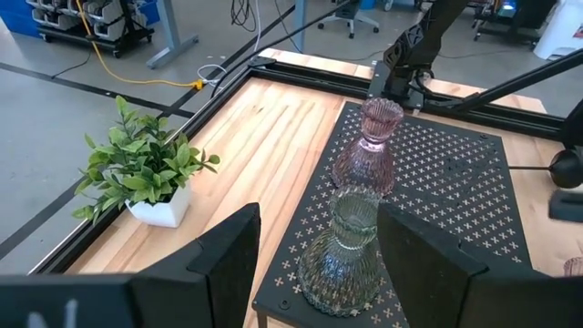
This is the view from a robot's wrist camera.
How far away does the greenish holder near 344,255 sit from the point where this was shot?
Roughly 215 mm.

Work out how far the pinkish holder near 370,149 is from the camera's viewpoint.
Depth: 301 mm.

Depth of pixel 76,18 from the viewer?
It's 2845 mm away.

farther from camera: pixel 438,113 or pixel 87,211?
Pixel 438,113, by depth.

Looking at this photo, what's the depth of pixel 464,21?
It's 3981 mm away.

